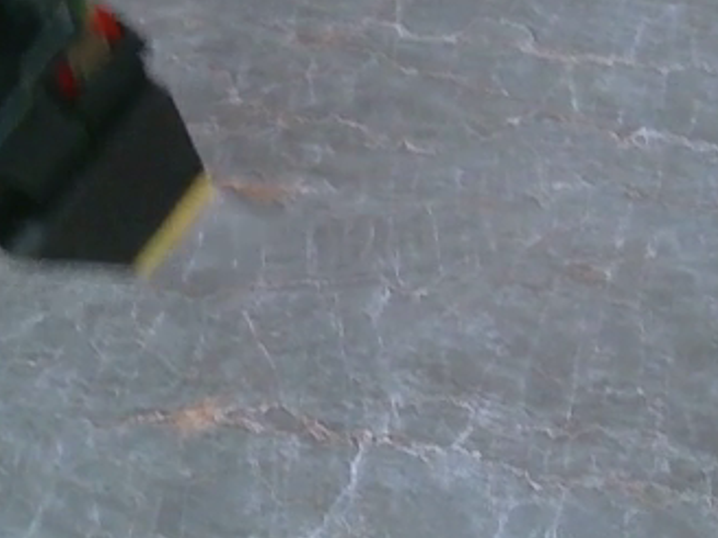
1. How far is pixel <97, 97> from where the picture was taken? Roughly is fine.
~21 centimetres.
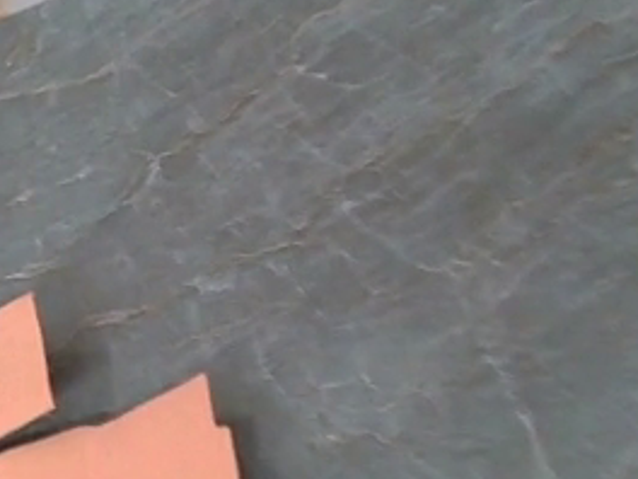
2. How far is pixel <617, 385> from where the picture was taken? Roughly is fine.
~22 centimetres.
